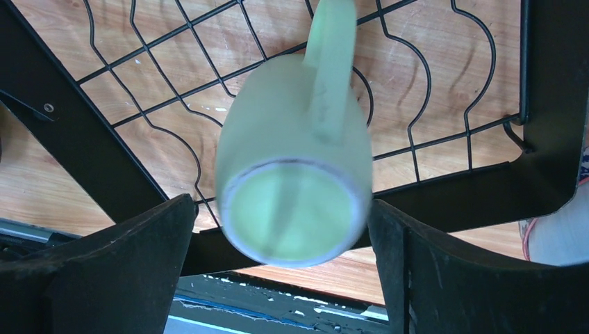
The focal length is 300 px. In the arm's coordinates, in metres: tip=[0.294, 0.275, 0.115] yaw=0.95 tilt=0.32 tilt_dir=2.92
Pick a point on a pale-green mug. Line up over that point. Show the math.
Pale-green mug: pixel (293, 163)
Spot straight below the gripper: (279, 201)
Gap right in the image ≈ 0.010 m
Gap up in the image ≈ 0.036 m
Image right, in the arm's axes = (cos(yaw), sin(yaw)) = (cos(0.95), sin(0.95)) = (0.582, 0.813)
Image up, in the arm's axes = (-sin(yaw), cos(yaw)) = (-0.813, 0.582)
Move = gap right × image right + gap up × image up = 0.010 × (0.582, 0.813) + 0.036 × (-0.813, 0.582) = (-0.023, 0.029) m
Target = tip + move = (0.294, 0.275) + (-0.023, 0.029) = (0.271, 0.304) m
Distance to move = √((-0.023)² + 0.029²) = 0.037 m
Lined up before moving (within 0.02 m)? 0.037 ≥ 0.02, so no
